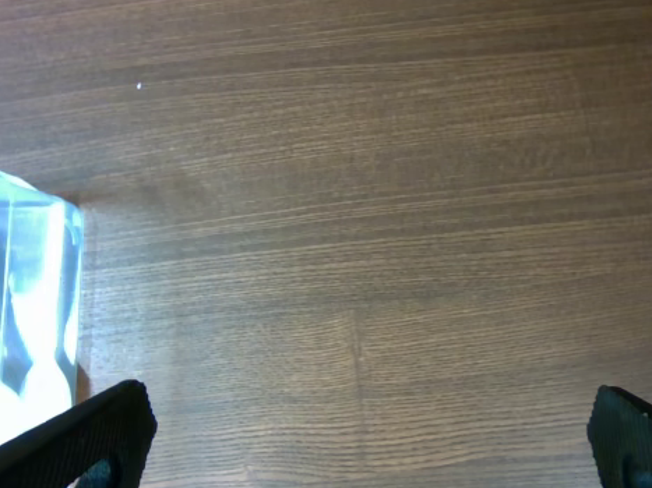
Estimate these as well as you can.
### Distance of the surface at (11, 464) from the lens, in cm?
Looks like 6.5 cm.

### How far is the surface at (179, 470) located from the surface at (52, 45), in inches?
About 12.5 in, straight-line.

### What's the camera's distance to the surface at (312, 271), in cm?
I'd say 30.2 cm.

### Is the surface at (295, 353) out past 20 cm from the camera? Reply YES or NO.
YES.

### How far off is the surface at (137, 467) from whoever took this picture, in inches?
I'd estimate 3.7 in.

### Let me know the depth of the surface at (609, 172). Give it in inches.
11.1 in from the camera.

